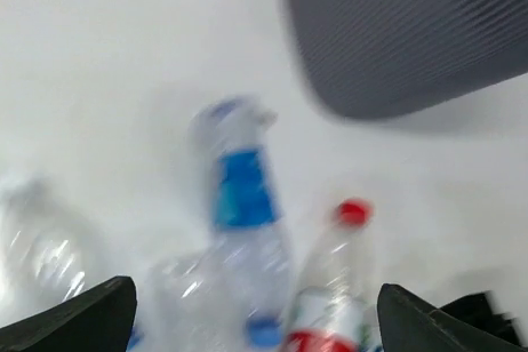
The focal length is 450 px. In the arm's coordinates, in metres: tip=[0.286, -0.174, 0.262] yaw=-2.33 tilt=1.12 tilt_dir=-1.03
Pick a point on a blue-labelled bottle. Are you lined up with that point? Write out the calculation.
Blue-labelled bottle: pixel (246, 207)
Spot straight below the gripper: (113, 302)
Gap right in the image ≈ 0.085 m
Gap up in the image ≈ 0.077 m
Image right, in the arm's axes = (cos(yaw), sin(yaw)) = (cos(-2.33), sin(-2.33)) = (-0.688, -0.725)
Image up, in the arm's axes = (-sin(yaw), cos(yaw)) = (0.725, -0.688)
Move = gap right × image right + gap up × image up = 0.085 × (-0.688, -0.725) + 0.077 × (0.725, -0.688) = (-0.003, -0.115) m
New position = tip + move = (0.286, -0.174) + (-0.003, -0.115) = (0.283, -0.289) m
Distance to move = √((-0.003)² + (-0.115)²) = 0.115 m
Lined up (within 0.02 m)? 0.115 ≥ 0.02, so no
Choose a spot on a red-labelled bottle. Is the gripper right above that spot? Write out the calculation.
Red-labelled bottle: pixel (326, 343)
Spot straight below the gripper: (113, 302)
Gap right in the image ≈ 0.170 m
Gap up in the image ≈ -0.032 m
Image right, in the arm's axes = (cos(yaw), sin(yaw)) = (cos(-2.33), sin(-2.33)) = (-0.688, -0.725)
Image up, in the arm's axes = (-sin(yaw), cos(yaw)) = (0.725, -0.688)
Move = gap right × image right + gap up × image up = 0.170 × (-0.688, -0.725) + (-0.032) × (0.725, -0.688) = (-0.140, -0.101) m
New position = tip + move = (0.286, -0.174) + (-0.140, -0.101) = (0.146, -0.275) m
Distance to move = √((-0.140)² + (-0.101)²) = 0.173 m
Lined up (within 0.02 m)? 0.173 ≥ 0.02, so no
